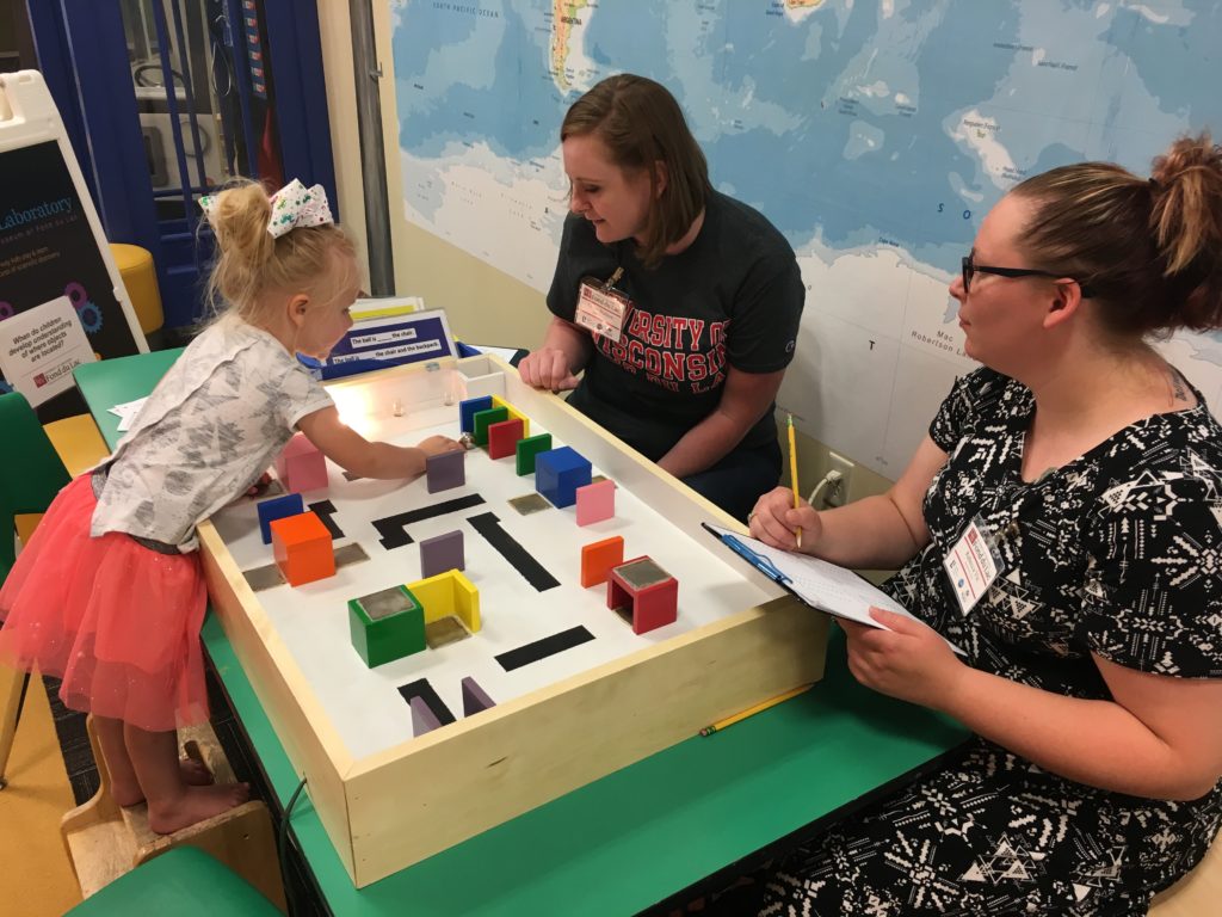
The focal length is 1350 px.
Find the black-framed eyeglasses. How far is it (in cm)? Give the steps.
Pixel: (1008, 272)
Opposite edges: (963, 268), (1088, 288)
Size in the image = sqrt((1088 - 963)^2 + (288 - 268)^2) = 127 px
Physical size ≈ 11.8 cm
Depth = focal length * physical size / size in the image = 1350 * 11.8 / 127 = 125.4 cm
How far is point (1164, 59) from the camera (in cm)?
144.8
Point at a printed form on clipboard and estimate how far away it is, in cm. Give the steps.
Pixel: (813, 578)
Opposite edges: (703, 524), (962, 652)
Size in the image = sqrt((962 - 703)^2 + (652 - 524)^2) = 289 px
Physical size ≈ 27.4 cm
Depth = focal length * physical size / size in the image = 1350 * 27.4 / 289 = 128.0 cm
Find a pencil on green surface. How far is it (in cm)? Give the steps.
Pixel: (753, 711)
Opposite edges: (701, 733), (813, 682)
Size in the image = sqrt((813 - 701)^2 + (733 - 682)^2) = 123 px
Physical size ≈ 11.6 cm
Depth = focal length * physical size / size in the image = 1350 * 11.6 / 123 = 127.3 cm
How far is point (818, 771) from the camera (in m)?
1.219
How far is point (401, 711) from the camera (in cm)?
121.1
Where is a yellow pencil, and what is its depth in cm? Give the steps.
Pixel: (795, 473)
Opposite edges: (790, 414), (800, 549)
Size in the image = sqrt((800 - 790)^2 + (549 - 414)^2) = 135 px
Physical size ≈ 13.0 cm
Depth = focal length * physical size / size in the image = 1350 * 13.0 / 135 = 130.0 cm
